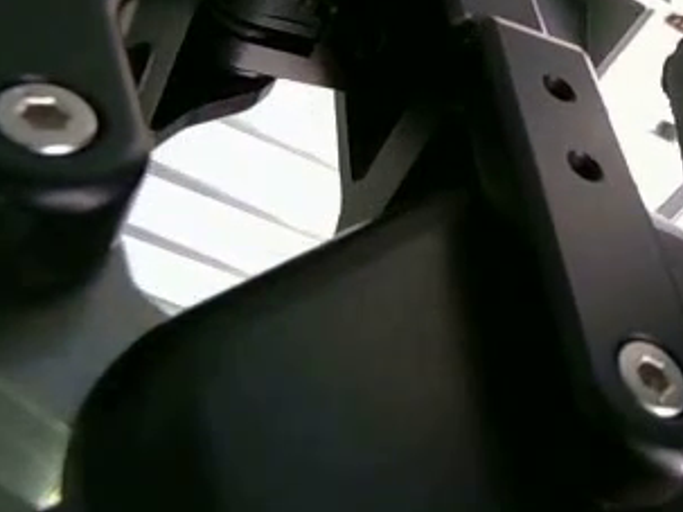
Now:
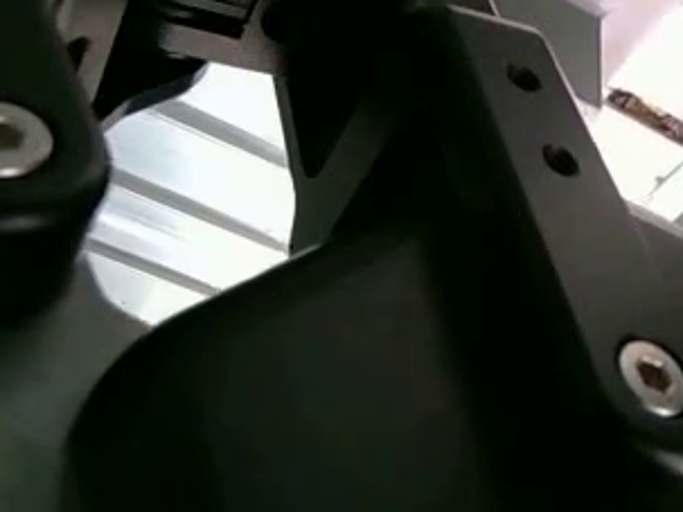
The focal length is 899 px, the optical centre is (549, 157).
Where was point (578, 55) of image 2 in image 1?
out of view
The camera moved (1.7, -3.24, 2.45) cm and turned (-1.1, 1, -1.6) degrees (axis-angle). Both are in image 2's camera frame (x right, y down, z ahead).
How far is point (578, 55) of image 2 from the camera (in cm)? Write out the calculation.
Match in image 1: out of view, so can't triangulate
Estimated depth ≈ 21.9 cm
